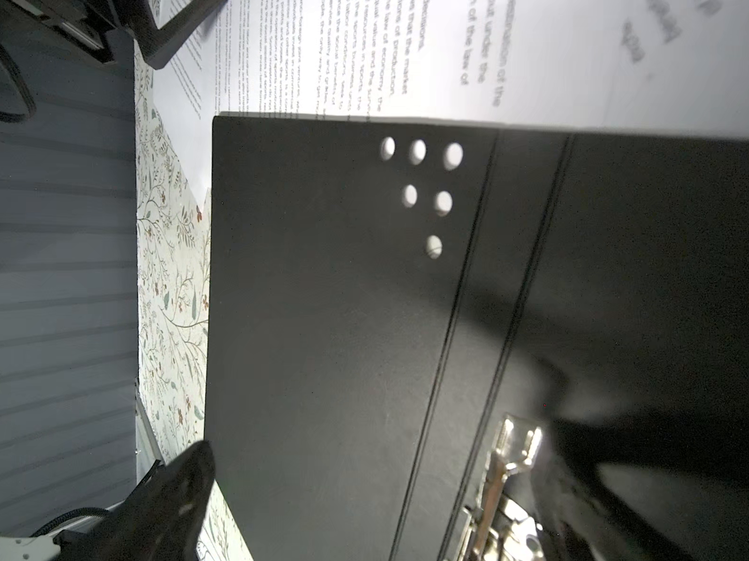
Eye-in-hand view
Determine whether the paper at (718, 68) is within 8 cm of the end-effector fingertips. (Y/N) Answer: N
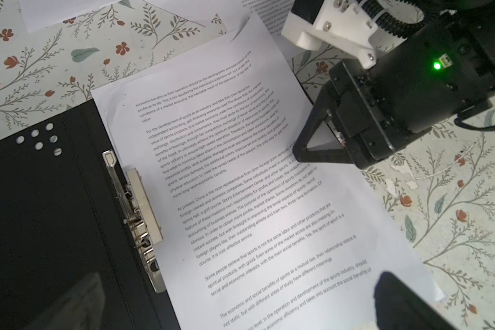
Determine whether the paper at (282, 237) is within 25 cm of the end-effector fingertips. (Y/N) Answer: Y
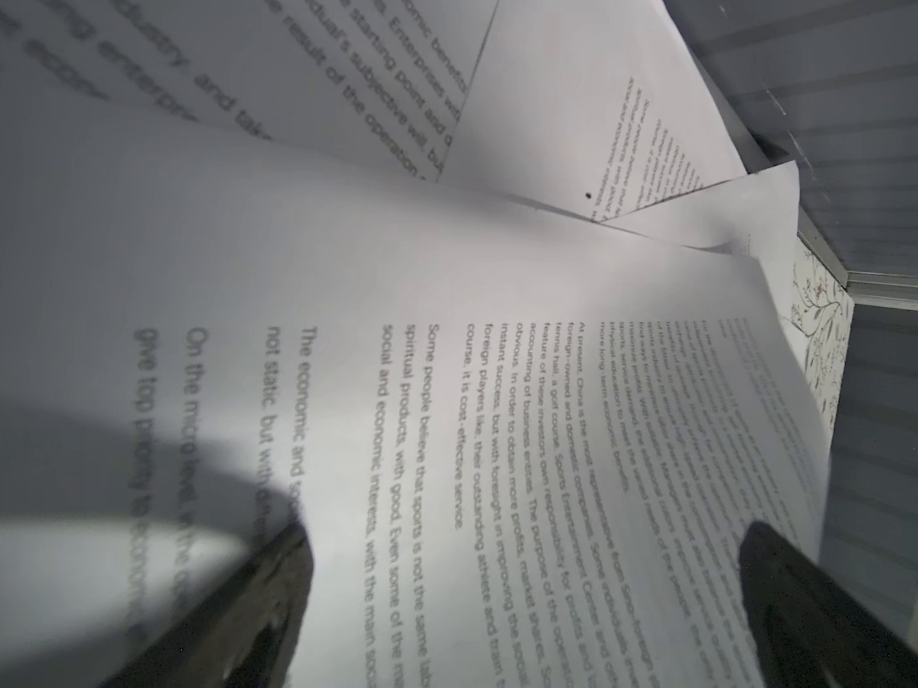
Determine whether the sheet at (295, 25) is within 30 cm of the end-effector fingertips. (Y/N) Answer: Y
